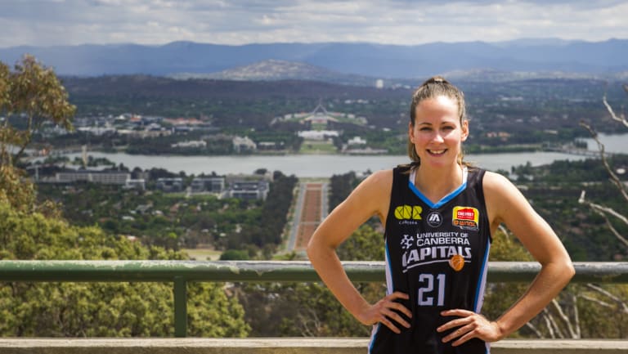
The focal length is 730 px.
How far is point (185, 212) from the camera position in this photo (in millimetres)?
41281

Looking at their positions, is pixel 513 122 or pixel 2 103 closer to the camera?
pixel 2 103

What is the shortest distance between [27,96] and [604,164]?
11.1 meters

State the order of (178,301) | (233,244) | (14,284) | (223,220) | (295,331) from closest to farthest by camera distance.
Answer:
(178,301) → (14,284) → (295,331) → (233,244) → (223,220)

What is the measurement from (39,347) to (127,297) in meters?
7.07

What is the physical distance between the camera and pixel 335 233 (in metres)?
2.06

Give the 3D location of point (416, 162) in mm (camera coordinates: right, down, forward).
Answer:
(290, -42, 2051)

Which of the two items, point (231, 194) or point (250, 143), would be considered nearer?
point (231, 194)

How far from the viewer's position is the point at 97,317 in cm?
997

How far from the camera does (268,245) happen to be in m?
31.7

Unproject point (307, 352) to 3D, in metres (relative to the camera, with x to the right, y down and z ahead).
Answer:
(-0.03, 0.69, 2.86)

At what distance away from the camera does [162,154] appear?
68.4 meters

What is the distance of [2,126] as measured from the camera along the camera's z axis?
14.5m

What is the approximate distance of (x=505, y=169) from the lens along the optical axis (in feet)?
171

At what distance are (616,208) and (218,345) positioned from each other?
1248 inches

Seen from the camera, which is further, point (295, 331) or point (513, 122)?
point (513, 122)

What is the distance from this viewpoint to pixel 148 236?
29.4 metres

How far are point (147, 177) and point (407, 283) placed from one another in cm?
5462

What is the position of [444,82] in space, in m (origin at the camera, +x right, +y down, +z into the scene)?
(0.35, -0.25, 1.94)

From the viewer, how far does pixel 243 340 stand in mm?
2889

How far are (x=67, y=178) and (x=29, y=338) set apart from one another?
48523 millimetres

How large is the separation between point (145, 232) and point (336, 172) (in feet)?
93.2

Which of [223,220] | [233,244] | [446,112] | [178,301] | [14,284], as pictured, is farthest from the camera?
[223,220]
